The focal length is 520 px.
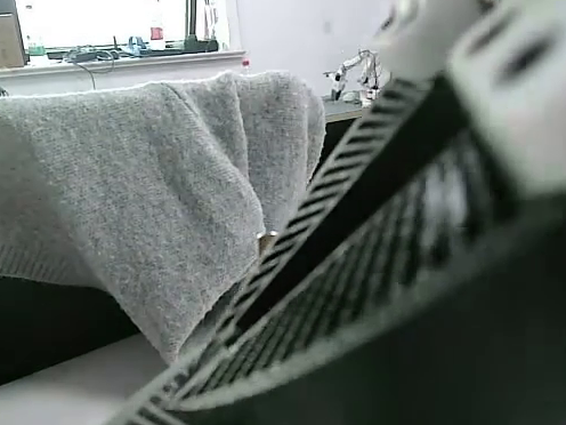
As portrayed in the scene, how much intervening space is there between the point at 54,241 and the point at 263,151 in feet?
0.590

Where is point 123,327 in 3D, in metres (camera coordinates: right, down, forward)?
(-0.144, 0.103, 0.463)

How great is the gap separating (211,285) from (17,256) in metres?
0.141

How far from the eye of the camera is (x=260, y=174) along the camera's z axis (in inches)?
17.58

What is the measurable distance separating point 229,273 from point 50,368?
0.161 metres

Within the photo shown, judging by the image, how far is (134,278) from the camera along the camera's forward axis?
0.371 meters

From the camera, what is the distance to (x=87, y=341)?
451 millimetres

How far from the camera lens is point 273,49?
2713mm

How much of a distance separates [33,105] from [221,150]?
0.442 ft

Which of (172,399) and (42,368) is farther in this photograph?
(42,368)

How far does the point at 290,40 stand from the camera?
8.934ft

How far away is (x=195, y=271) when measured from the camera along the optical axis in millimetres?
387

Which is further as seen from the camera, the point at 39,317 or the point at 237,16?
the point at 237,16

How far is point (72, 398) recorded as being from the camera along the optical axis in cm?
37.1

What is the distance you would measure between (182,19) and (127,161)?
8.007ft

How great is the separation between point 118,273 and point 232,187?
0.105m

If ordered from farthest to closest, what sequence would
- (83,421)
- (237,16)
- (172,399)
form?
(237,16)
(83,421)
(172,399)

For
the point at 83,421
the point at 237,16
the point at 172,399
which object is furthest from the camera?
the point at 237,16

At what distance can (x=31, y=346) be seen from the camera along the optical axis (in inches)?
17.17

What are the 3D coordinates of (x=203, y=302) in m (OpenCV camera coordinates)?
(-0.061, 0.068, 0.391)

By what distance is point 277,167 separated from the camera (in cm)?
45.3

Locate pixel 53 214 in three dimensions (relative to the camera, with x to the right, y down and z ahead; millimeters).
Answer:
(-159, 1, 359)

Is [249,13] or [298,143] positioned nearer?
[298,143]
